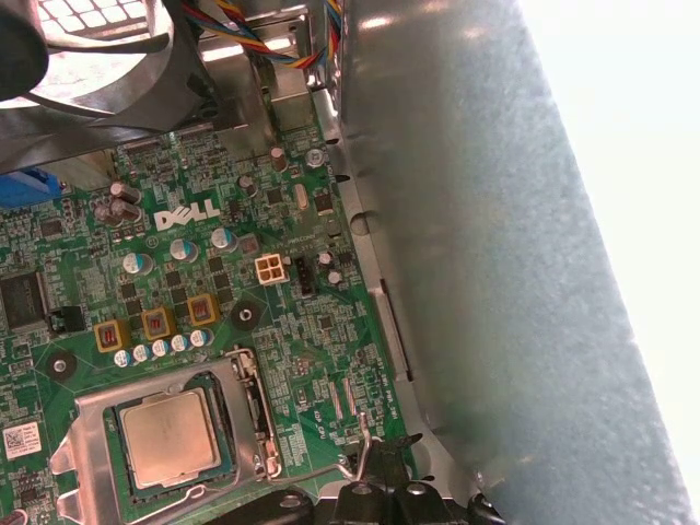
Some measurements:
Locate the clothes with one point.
Clothes not visible.
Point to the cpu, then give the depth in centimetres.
(167, 439), 16.2 centimetres
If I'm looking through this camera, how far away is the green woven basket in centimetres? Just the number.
Not in this picture.
